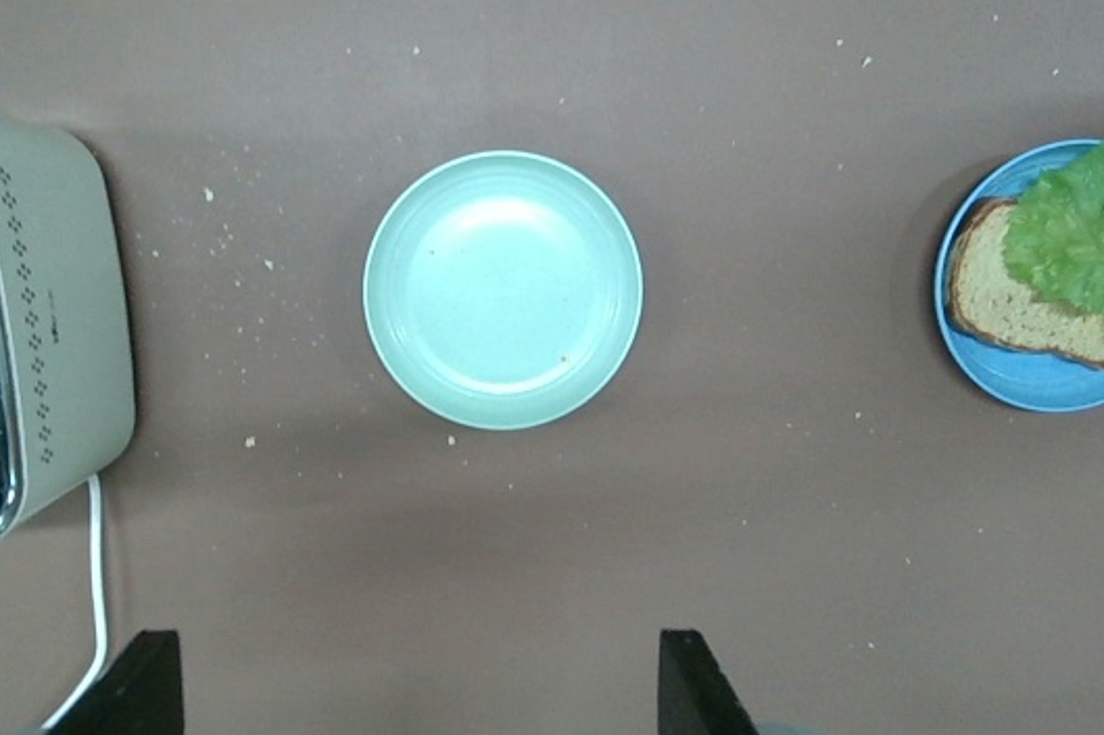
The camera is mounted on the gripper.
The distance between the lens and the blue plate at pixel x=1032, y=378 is 60.4 centimeters.
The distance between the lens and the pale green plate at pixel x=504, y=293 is 59.4 centimeters.
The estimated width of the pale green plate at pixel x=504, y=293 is 20.0 centimeters.
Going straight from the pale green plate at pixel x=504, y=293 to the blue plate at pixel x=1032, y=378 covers 40.4 centimeters.
